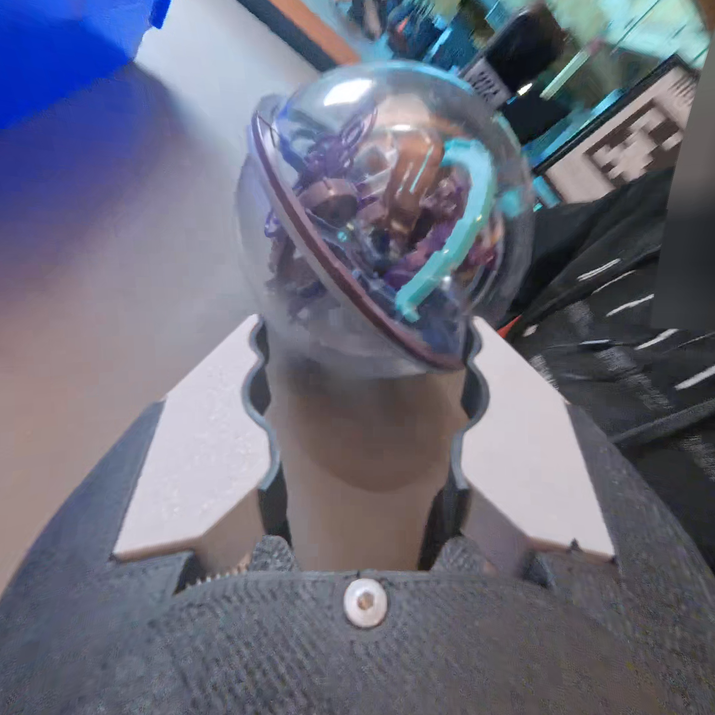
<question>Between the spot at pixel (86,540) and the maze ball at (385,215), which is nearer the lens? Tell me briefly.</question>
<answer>the spot at pixel (86,540)</answer>
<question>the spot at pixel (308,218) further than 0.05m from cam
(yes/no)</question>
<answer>Yes</answer>
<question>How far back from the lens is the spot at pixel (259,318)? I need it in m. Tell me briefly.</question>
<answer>Looks like 0.13m.</answer>
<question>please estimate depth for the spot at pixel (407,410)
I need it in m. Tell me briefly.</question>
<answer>Looks like 0.27m.</answer>
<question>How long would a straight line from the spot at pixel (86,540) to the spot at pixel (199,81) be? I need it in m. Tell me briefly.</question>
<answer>Somewhere around 0.43m.</answer>
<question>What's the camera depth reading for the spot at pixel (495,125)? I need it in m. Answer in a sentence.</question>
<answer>It's 0.14m away.</answer>
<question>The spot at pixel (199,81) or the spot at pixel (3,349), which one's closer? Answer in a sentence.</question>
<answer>The spot at pixel (3,349) is nearer.</answer>
